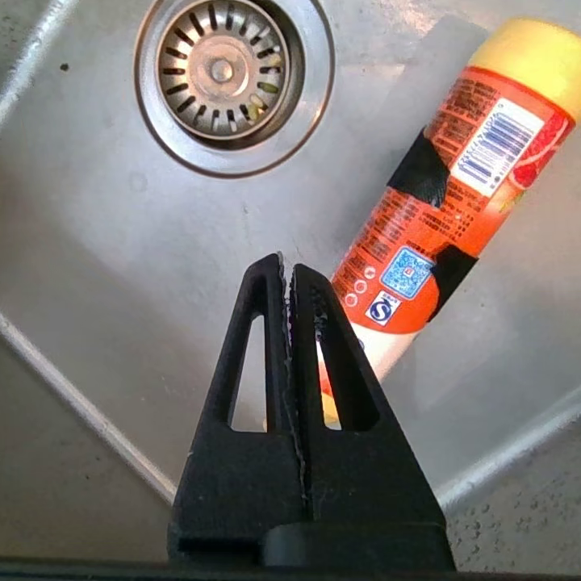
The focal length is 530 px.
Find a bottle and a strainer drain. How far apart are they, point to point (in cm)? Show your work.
Bottle: at (524, 89), depth ≈ 20.9 cm
Strainer drain: at (223, 59), depth ≈ 28.4 cm
Gap across the image ≈ 13.0 cm
Depth gap = 28.4 − 20.9 = 7.5 cm
Distance = √(gap across the image² + depth gap²) = √(13.0² + 7.5²) = 15.0 cm
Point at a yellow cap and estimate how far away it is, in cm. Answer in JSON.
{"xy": [536, 53], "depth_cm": 20.7}
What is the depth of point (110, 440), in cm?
35.9
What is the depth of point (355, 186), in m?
0.29
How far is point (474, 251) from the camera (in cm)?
23.6
